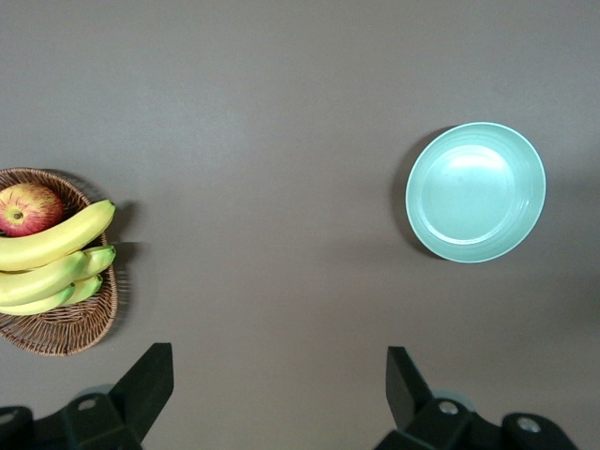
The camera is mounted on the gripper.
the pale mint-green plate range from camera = 0.527 m
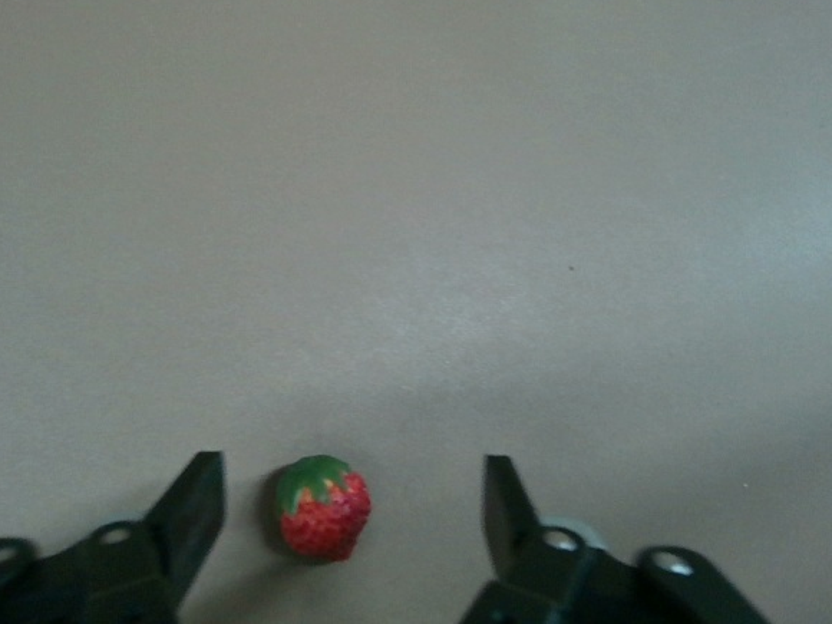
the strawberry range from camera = 0.176 m
